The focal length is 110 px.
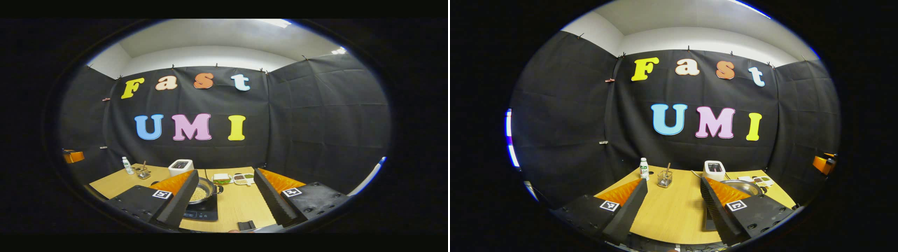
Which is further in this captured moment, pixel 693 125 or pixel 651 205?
pixel 693 125

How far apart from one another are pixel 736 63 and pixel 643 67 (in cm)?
105.5

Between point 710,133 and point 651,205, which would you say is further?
point 710,133

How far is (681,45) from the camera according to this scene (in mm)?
1010

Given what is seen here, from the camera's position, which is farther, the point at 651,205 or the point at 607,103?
the point at 607,103

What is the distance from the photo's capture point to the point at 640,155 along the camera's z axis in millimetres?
1072

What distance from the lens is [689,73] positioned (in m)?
1.01

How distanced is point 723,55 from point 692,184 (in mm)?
1462

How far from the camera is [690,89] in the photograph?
39.95 inches

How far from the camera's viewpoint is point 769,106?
868mm

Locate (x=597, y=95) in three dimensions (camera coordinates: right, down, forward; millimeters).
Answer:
(-821, -382, 915)

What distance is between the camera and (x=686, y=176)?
820 mm

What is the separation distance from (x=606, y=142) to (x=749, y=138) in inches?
56.93

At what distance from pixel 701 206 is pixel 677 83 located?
3.740ft

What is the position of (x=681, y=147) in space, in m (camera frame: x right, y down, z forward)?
(0.051, 0.195, 1.054)

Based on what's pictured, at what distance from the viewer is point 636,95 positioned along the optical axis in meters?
1.11

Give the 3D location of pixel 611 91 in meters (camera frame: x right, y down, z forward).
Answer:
(-0.741, -0.480, 1.076)

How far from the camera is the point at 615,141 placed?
105.8 centimetres

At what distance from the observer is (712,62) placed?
0.96 metres

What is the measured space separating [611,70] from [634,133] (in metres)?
0.98

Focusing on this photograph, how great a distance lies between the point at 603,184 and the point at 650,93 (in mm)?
1178
